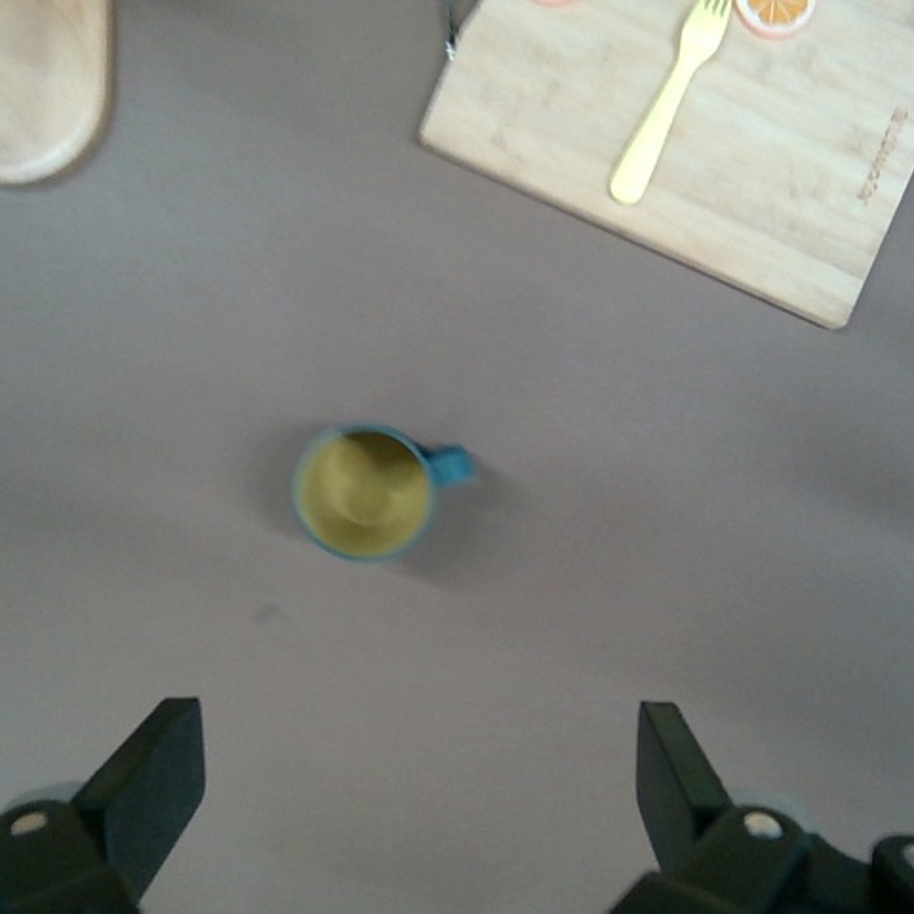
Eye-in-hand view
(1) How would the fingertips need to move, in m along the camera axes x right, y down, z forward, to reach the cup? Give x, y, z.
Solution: -0.061, -0.047, 0.365
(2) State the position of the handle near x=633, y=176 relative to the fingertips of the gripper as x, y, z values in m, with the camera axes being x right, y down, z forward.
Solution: 0.124, -0.260, 0.338
